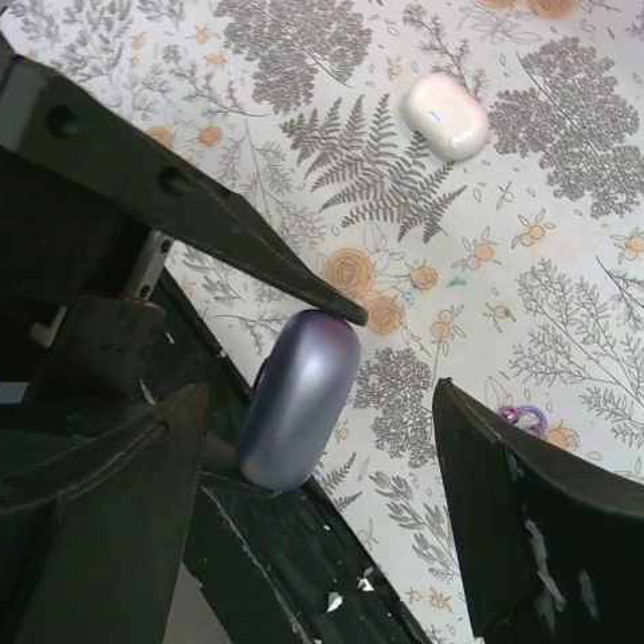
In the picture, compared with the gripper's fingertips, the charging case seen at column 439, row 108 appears higher.
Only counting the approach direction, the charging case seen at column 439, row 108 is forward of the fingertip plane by 264 millimeters.
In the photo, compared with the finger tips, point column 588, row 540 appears lower.
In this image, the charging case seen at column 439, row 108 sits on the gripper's right.
